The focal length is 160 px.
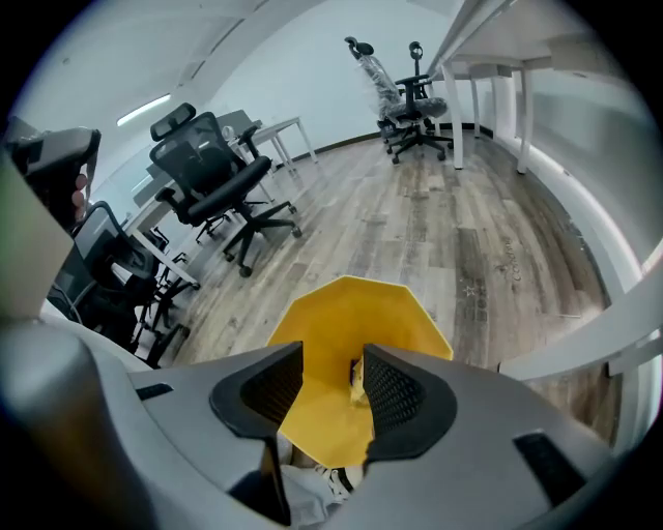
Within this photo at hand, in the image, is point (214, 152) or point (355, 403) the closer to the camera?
point (355, 403)

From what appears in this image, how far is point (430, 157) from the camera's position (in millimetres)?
1013

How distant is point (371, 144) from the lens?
187.3cm

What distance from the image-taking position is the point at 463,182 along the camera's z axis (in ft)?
2.246

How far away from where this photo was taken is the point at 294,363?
0.095 meters

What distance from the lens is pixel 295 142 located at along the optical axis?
262.3cm

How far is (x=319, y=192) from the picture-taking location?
1.277 m

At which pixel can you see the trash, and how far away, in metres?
(357, 381), 0.324 metres

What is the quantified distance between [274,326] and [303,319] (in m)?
0.404

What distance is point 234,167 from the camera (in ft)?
2.912

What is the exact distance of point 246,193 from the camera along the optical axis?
679 millimetres

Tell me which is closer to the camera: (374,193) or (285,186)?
(374,193)

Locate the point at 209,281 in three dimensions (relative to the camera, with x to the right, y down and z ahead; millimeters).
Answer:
(-967, 91, 1059)

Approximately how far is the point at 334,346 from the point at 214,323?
79.5 centimetres

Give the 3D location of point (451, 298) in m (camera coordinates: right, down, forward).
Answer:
(0.353, 0.086, 0.395)

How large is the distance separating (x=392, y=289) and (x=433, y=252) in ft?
1.460

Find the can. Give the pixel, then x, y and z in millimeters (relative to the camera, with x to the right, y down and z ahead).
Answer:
(352, 312), at (37, 76, 273)

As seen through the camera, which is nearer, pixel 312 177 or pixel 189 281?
pixel 189 281

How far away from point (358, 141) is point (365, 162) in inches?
55.29
